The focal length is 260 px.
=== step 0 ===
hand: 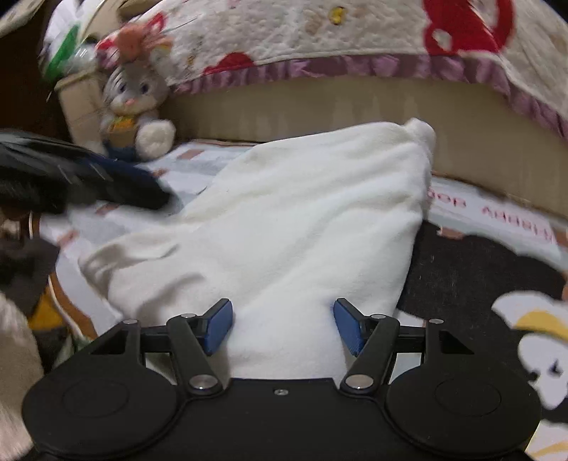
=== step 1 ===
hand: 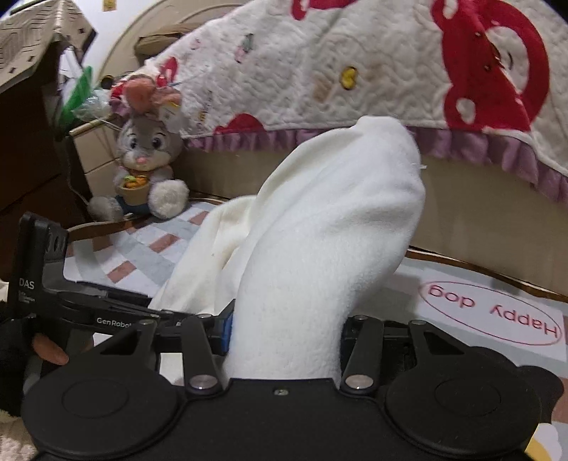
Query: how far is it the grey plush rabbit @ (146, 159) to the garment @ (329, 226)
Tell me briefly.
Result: roughly 691 millimeters
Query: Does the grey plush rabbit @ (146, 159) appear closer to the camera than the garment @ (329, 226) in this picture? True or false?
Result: false
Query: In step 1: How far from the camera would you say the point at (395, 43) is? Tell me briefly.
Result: Around 282 millimeters.
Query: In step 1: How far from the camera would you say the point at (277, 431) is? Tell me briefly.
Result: Looks like 43 millimeters.
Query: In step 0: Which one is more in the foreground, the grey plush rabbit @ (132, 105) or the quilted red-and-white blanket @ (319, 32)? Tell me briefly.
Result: The quilted red-and-white blanket sits closer.
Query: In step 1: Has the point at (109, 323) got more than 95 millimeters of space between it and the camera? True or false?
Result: true
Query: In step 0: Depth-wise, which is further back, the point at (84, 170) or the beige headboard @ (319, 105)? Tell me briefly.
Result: Farther: the beige headboard @ (319, 105)
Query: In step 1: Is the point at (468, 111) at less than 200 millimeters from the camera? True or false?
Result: false
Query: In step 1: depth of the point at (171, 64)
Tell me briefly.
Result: I'd estimate 682 millimeters.
